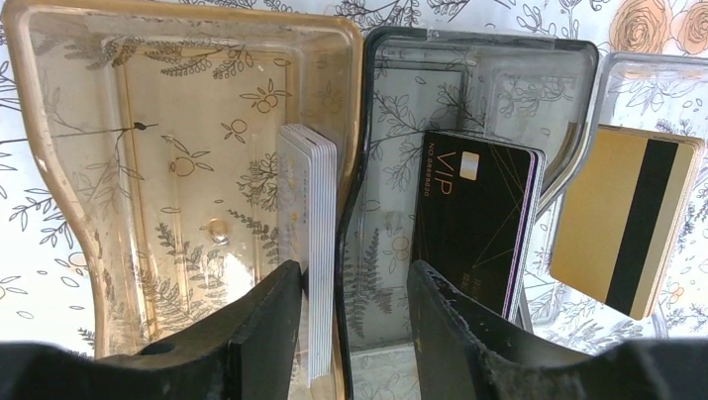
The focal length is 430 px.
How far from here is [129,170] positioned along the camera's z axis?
167 mm

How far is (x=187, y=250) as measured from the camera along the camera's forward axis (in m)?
0.183

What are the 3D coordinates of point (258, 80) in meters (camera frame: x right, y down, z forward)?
(-0.038, -0.047, 0.171)

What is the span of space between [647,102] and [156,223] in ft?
0.843

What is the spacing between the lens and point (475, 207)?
171 millimetres

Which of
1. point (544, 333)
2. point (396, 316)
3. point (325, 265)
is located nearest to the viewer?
point (325, 265)

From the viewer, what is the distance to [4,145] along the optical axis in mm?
152

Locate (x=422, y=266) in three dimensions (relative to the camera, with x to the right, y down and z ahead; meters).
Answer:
(0.021, 0.021, 0.132)

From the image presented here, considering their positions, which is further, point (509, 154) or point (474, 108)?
point (474, 108)

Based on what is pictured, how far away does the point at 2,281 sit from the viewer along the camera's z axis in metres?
0.164

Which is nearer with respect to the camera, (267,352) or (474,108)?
(267,352)

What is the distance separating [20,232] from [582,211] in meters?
0.250

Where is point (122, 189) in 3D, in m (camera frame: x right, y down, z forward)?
(-0.091, -0.004, 0.168)

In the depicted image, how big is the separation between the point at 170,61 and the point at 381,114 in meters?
0.087

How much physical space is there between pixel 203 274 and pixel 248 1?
113 millimetres

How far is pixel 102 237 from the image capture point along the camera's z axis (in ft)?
0.543

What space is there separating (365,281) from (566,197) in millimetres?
115

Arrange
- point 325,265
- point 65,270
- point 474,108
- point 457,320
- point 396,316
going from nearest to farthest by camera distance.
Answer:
point 457,320 < point 325,265 < point 65,270 < point 474,108 < point 396,316

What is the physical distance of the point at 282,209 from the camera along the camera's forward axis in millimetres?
176

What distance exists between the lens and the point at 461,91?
0.651 feet

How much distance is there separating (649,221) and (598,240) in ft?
0.086

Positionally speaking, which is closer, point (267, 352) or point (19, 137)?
point (267, 352)

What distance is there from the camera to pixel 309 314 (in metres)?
0.142
